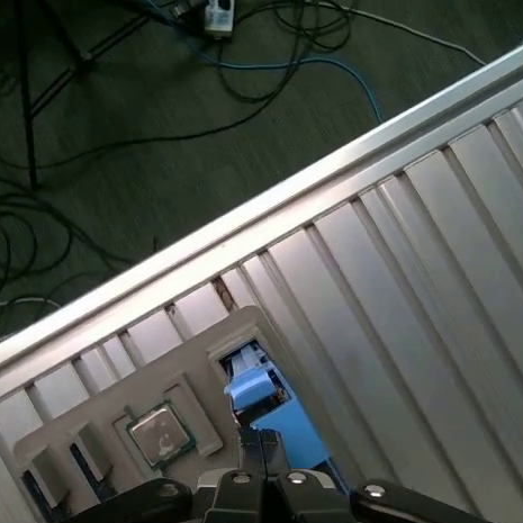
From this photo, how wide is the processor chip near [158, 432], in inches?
1.4 in wide.

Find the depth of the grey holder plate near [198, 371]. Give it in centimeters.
Looks like 32.2 cm.

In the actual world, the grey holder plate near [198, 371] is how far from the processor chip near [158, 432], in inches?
Roughly 2.0 in.

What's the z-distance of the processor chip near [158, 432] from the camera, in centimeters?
Looks like 30.8 cm.

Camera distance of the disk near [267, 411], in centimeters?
I'd say 17.2 cm.

